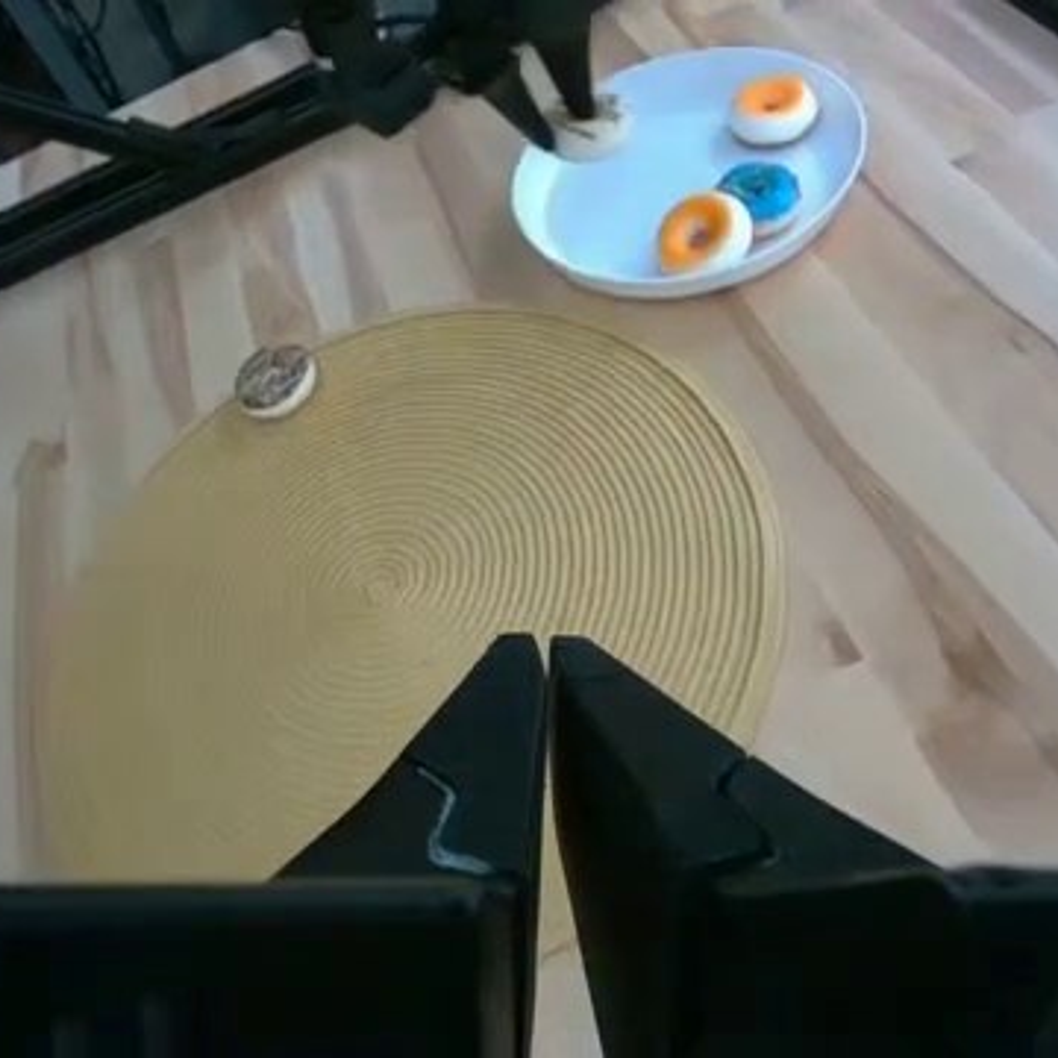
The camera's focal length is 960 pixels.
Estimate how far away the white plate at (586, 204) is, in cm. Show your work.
Real span ≈ 19.6 cm
Opposite edges: (520, 230), (866, 114)
Span in pixels = √((866 − 520)² + (230 − 114)²) = 365 px
Distance from the camera = focal length × real span / span in pixels = 960 × 19.6 / 365 = 51.6 cm
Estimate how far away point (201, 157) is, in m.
0.694
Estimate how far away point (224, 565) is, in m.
0.501
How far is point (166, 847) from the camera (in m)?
0.421
